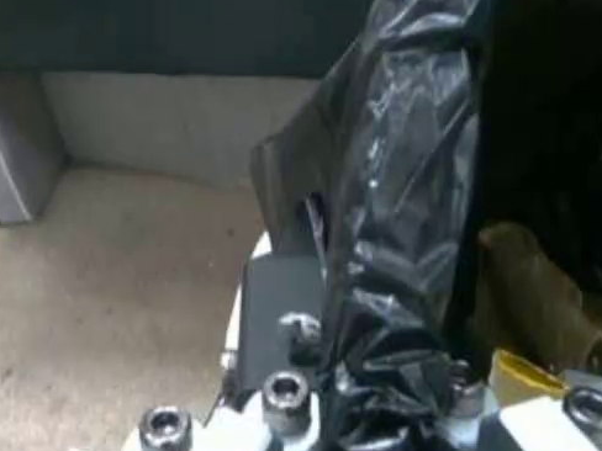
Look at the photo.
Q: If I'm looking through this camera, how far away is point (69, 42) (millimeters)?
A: Approximately 519 millimeters.
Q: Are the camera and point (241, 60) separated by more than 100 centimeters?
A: No
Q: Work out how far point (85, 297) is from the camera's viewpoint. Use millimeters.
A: 628 millimeters or so.
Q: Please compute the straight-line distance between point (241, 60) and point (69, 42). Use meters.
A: It's about 0.165 meters.
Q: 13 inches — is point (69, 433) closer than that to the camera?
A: No
